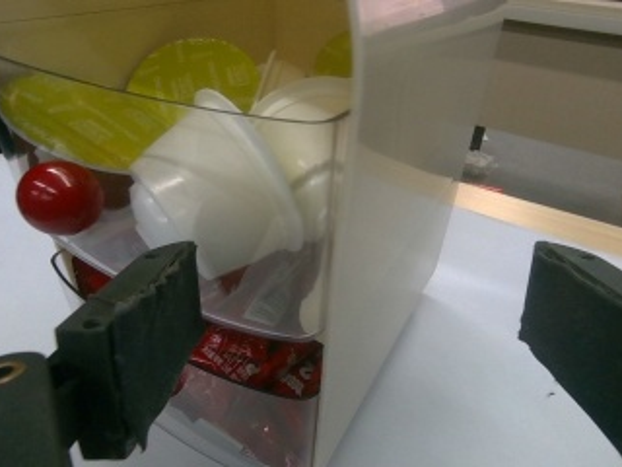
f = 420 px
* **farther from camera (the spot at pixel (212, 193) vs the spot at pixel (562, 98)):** The spot at pixel (562, 98).
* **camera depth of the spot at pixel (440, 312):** 264 mm.
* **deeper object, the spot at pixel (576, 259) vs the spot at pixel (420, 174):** The spot at pixel (420, 174).
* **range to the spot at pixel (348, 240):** 95 mm.
